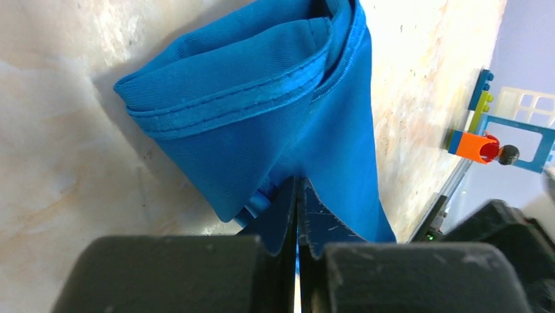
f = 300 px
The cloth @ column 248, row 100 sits 73 millimetres from the gripper's fingertips.
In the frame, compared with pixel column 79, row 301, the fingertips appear higher.
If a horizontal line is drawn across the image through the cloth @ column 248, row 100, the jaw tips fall below it.
